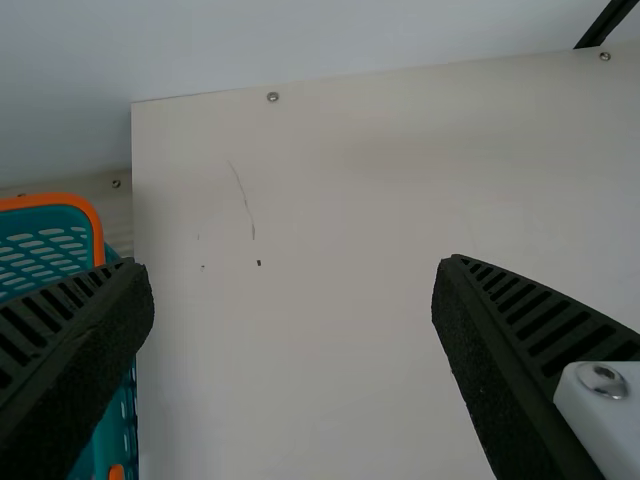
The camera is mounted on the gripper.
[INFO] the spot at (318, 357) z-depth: 37.7 centimeters
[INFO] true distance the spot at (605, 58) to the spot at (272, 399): 59.5 centimeters
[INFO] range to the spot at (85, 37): 38.1 centimeters
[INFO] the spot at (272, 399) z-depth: 36.2 centimeters
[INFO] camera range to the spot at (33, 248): 44.4 centimeters
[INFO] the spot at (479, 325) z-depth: 8.6 centimeters
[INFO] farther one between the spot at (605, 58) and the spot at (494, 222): the spot at (605, 58)
